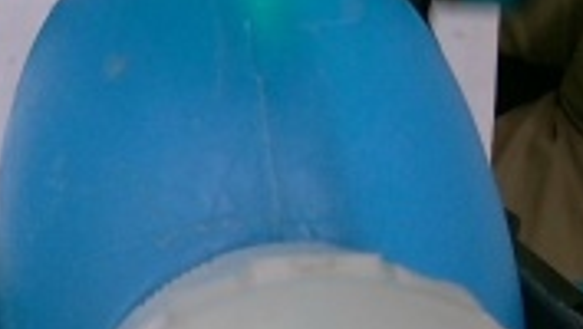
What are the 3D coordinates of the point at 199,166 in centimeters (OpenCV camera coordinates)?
(-1.1, 0.0, 8.4)

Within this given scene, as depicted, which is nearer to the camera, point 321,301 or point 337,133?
point 321,301

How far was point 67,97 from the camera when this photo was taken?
0.091 m

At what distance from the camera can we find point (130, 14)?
9.5cm

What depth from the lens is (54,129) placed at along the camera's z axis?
0.090 meters

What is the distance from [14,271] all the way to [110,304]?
0.016 meters

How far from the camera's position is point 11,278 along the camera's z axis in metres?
0.086

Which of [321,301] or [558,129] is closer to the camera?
[321,301]

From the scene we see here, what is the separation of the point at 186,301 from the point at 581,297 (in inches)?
2.38

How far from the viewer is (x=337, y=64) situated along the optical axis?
0.094 meters

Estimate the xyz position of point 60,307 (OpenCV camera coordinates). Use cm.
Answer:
(-2.7, 1.7, 8.1)

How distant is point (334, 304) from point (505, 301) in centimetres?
3.8

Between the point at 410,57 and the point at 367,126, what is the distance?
0.015 metres

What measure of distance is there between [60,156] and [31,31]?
229mm

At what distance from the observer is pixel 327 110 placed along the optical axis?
9.0cm

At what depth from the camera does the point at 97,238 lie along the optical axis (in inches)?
3.24

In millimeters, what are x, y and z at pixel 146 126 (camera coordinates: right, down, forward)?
(-18, -5, 86)

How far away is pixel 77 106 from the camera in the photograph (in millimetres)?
90

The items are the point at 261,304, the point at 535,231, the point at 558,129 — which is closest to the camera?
the point at 261,304

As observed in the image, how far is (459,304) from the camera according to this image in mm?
73

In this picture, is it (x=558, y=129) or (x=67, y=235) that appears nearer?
(x=67, y=235)

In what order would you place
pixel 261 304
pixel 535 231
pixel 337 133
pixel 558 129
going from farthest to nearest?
1. pixel 558 129
2. pixel 535 231
3. pixel 337 133
4. pixel 261 304

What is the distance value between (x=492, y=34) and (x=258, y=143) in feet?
0.862
